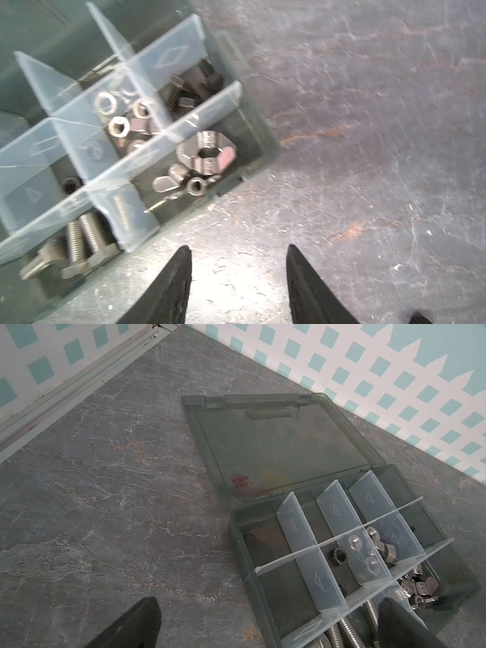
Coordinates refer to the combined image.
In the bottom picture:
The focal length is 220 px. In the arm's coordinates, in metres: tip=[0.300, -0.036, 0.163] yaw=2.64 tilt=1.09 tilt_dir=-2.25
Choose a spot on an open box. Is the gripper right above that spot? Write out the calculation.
Open box: at (234, 521)
Spot straight below the gripper: (211, 631)
Offset right in the picture ≈ 0.005 m
Offset up in the picture ≈ 0.089 m
Picture right, in the arm's axes = (cos(yaw), sin(yaw)) = (cos(2.64), sin(2.64)) = (-0.877, 0.481)
Picture up, in the arm's axes = (-sin(yaw), cos(yaw)) = (-0.481, -0.877)
Move = offset right × picture right + offset up × picture up = 0.005 × (-0.877, 0.481) + 0.089 × (-0.481, -0.877) = (-0.047, -0.076) m
New position = tip + move = (0.300, -0.036) + (-0.047, -0.076) = (0.253, -0.112) m
Length of the move = √((-0.047)² + (-0.076)²) = 0.089 m
Lined up (within 0.02 m)? 0.089 ≥ 0.02, so no
